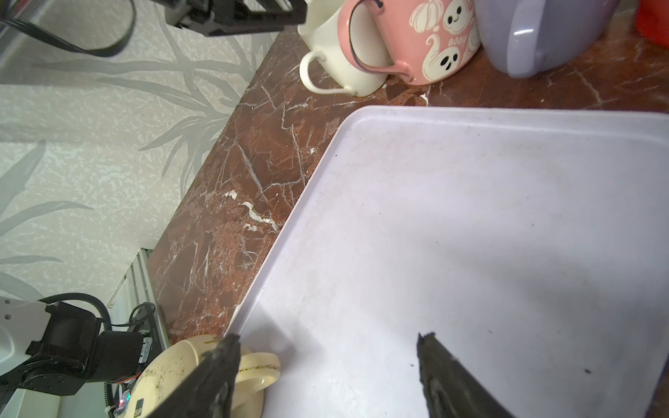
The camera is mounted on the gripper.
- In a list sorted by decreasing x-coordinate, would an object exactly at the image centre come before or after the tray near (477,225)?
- after
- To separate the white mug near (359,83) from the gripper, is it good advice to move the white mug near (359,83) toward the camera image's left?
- no
